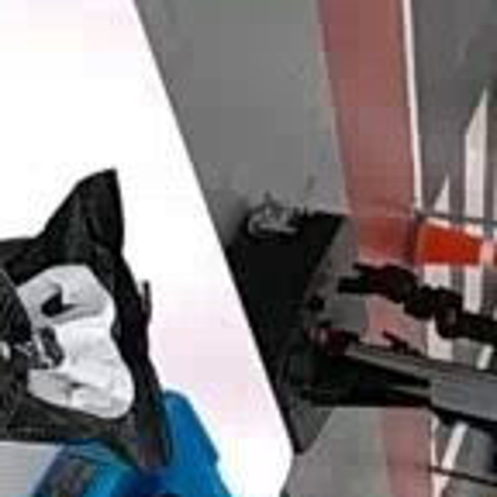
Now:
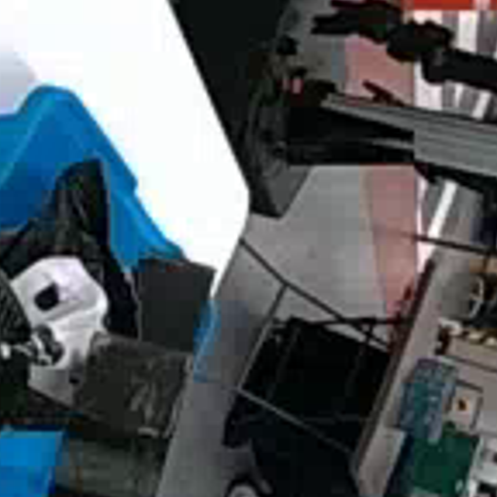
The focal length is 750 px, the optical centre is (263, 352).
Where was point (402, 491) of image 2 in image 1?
out of view
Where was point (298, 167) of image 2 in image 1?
[322, 407]
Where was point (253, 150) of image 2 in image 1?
[283, 391]
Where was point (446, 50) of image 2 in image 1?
[458, 311]
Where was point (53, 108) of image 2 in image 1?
[169, 408]
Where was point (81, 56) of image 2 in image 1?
[177, 353]
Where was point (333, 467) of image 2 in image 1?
out of view
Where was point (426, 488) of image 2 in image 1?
out of view
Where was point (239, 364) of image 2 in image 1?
out of view
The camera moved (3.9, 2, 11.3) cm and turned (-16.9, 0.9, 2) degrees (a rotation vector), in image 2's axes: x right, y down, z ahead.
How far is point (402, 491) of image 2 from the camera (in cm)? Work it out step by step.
In image 1: out of view, so can't triangulate
Depth ≈ 340.7 cm
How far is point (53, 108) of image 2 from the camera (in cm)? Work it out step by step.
In image 1: (169, 408)
Lens distortion: small
Without the rotation = (169, 408) rotated by (16.9, -0.9, -2) degrees = (153, 187)
Parallax in x = 153 − 53 = 100 px
Pixels from centre = 153 − 263 = -110 px
Depth = (focal length × move right − pixels from centre × move ahead) / parallax = (750 × 3.9 − (-110) × 11.3) / 100 = (2925 − (-1243)) / 100 = 4168 / 100 = 41.7 cm
